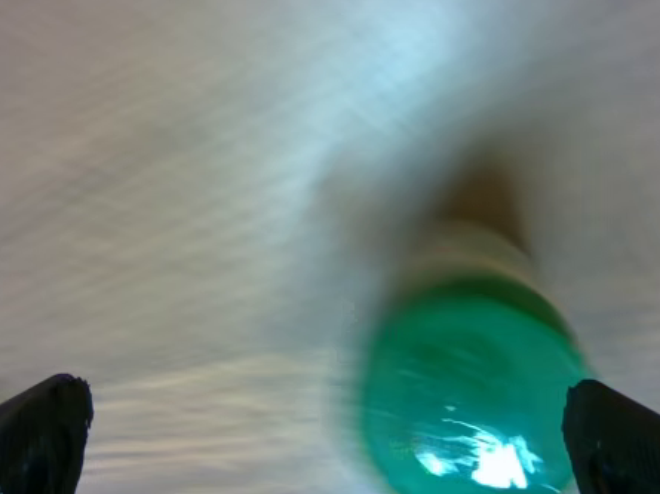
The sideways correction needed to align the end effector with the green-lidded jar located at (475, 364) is 3.2cm to the right.
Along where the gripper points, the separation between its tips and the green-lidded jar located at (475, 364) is 1.7cm.
